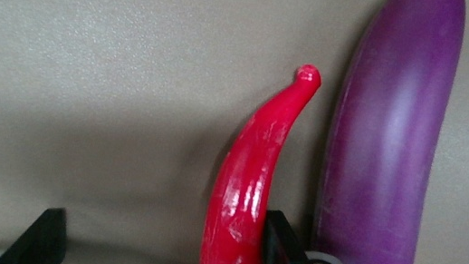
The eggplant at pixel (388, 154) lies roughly 9.9 centimetres from the fingertips.
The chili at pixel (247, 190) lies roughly 5.0 centimetres from the fingertips.
